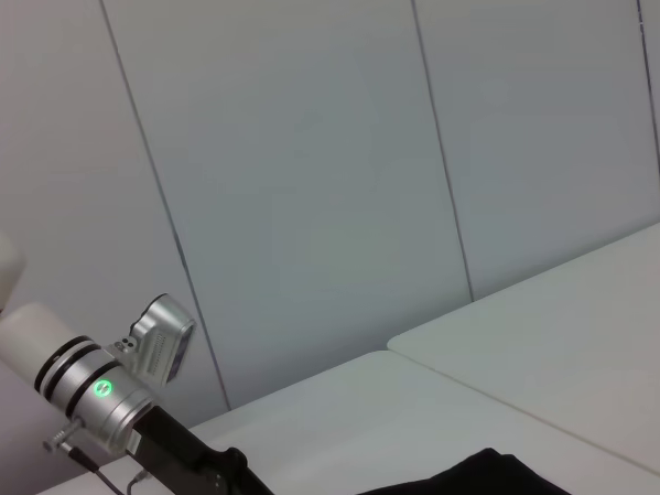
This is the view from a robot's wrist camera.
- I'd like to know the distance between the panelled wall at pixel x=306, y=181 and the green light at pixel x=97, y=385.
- 45.9 centimetres
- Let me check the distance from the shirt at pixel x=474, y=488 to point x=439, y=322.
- 40.8 centimetres
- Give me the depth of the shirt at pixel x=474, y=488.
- 55.2 centimetres
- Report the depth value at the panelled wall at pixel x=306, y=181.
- 89.8 centimetres
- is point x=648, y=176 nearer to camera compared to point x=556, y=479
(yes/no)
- No
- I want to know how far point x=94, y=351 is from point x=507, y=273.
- 68.5 centimetres
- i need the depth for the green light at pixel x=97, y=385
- 50.7 centimetres
